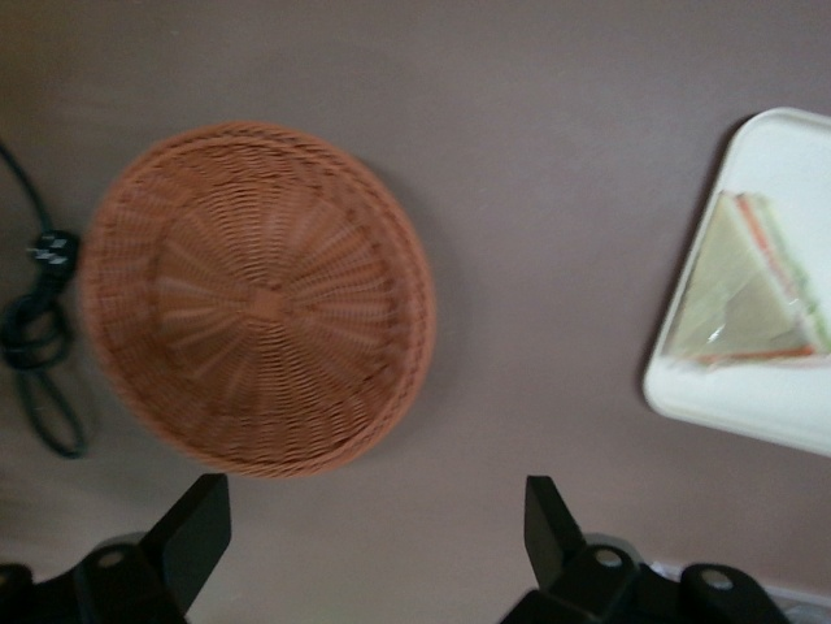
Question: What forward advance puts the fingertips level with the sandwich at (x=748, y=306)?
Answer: 0.276 m

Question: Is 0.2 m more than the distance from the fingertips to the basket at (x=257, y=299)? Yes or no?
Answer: no

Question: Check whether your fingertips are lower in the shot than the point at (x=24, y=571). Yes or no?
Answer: no

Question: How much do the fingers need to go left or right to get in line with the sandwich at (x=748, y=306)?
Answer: right by 0.300 m

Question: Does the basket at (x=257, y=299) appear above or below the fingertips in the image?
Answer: above

